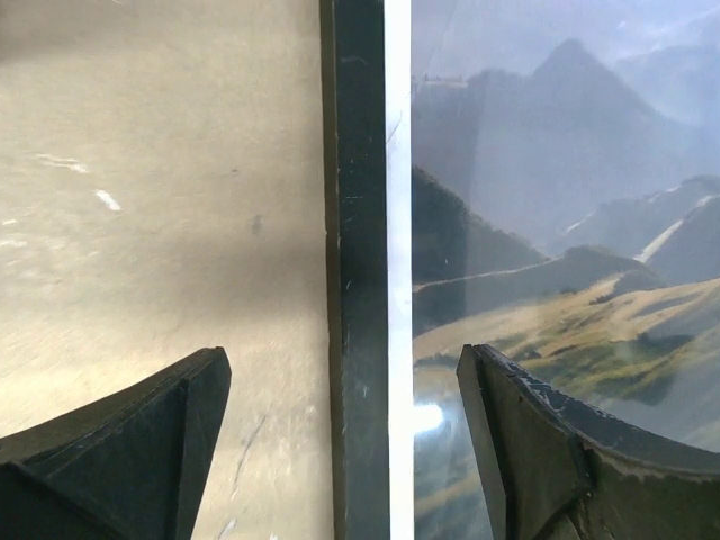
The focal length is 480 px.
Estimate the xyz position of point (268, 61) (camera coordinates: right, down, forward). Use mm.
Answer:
(-35, -81, 188)

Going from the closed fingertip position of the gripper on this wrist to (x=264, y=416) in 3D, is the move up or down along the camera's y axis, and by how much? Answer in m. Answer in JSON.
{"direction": "down", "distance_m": 0.035}

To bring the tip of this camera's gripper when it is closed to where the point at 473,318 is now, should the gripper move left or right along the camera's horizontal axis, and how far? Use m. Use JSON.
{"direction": "right", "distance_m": 0.056}

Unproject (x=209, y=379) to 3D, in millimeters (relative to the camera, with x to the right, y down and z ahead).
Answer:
(-40, 29, 130)

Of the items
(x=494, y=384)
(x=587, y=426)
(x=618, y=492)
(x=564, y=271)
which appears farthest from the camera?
(x=564, y=271)

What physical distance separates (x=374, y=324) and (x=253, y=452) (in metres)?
0.073

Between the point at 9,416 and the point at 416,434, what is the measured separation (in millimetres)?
158

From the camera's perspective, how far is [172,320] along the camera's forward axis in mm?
186

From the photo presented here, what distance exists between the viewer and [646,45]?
0.791ft

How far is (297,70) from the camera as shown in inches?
7.56

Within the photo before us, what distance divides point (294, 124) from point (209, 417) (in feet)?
0.385

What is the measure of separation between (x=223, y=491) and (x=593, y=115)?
0.797 ft

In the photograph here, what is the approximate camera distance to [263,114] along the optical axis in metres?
0.189

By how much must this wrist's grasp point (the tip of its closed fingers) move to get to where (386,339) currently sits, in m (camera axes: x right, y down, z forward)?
(0.015, 0.003, 0.058)

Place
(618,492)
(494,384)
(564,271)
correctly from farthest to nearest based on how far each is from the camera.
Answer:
(564,271), (494,384), (618,492)

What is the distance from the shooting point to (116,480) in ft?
0.275

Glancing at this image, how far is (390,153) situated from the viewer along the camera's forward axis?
200 millimetres

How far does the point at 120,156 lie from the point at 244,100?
5.0 centimetres

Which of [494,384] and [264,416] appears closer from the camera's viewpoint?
[494,384]

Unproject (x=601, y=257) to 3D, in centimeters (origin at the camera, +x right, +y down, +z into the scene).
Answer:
(12.4, -0.7, 24.4)

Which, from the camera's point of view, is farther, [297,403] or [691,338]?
[691,338]

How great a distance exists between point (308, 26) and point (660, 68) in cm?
18.4

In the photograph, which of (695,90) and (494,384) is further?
(695,90)

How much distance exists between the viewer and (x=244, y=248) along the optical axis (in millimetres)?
192

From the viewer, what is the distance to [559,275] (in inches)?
9.32

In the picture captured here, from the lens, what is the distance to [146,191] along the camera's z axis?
179mm

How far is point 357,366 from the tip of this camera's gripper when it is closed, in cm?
5.6
